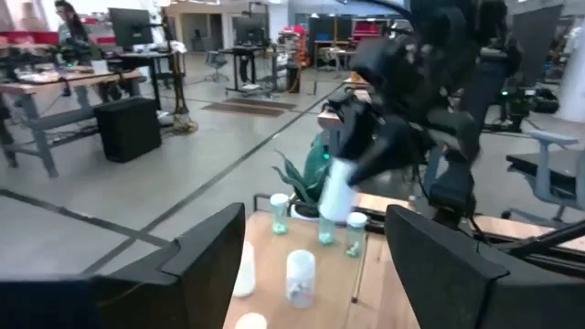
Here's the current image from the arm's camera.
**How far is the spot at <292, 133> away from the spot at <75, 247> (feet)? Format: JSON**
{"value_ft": 9.0}

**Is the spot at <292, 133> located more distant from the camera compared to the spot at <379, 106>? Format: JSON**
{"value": true}

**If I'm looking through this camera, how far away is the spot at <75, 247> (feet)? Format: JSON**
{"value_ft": 6.3}

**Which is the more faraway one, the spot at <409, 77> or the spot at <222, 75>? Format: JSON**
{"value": "spot at <222, 75>"}

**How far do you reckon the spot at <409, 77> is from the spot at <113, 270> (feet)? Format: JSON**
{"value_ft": 6.6}

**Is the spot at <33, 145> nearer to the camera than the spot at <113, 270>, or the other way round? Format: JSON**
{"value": "spot at <113, 270>"}

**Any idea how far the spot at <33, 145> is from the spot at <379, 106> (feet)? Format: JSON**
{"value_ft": 12.6}

